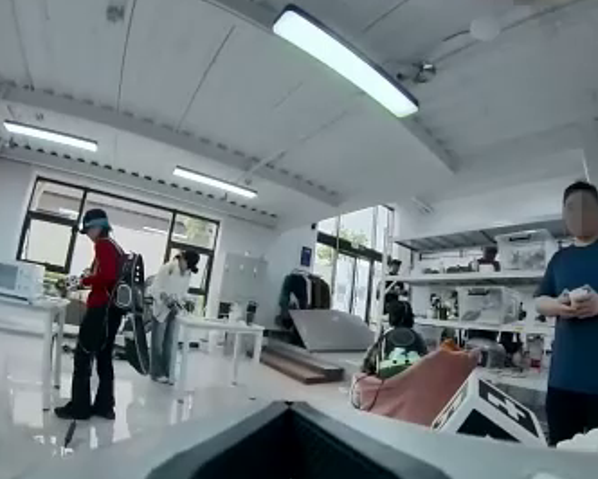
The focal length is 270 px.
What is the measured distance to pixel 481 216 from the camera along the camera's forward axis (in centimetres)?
589.0

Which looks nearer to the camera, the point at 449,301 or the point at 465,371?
the point at 465,371

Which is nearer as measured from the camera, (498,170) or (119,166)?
(498,170)

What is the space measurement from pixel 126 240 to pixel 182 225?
1114 millimetres

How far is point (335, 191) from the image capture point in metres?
4.437

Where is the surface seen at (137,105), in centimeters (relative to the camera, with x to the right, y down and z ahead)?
(-174.7, -152.2, 258.1)

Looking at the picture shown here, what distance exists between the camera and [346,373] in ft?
11.983

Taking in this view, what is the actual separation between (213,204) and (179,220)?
0.761 m

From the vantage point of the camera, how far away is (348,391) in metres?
3.143

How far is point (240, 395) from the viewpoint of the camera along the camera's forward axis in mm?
2575

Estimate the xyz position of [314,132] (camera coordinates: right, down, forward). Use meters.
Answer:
(0.178, -1.212, 2.981)

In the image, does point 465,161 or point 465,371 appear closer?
point 465,371

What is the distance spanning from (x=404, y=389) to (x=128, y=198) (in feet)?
17.219

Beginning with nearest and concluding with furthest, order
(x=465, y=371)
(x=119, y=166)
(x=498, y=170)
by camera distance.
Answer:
1. (x=465, y=371)
2. (x=498, y=170)
3. (x=119, y=166)

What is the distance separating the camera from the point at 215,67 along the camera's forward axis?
7.003ft

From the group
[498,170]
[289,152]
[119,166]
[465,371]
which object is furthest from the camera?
[119,166]

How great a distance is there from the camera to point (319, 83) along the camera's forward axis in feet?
7.432

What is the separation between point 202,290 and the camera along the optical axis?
518.4 cm

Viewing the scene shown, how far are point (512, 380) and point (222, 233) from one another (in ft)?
16.571

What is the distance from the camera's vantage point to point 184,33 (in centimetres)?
175.9

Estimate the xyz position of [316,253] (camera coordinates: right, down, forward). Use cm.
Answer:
(39.8, 30.9, 622.6)

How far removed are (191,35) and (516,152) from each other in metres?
3.223

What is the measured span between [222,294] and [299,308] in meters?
1.807
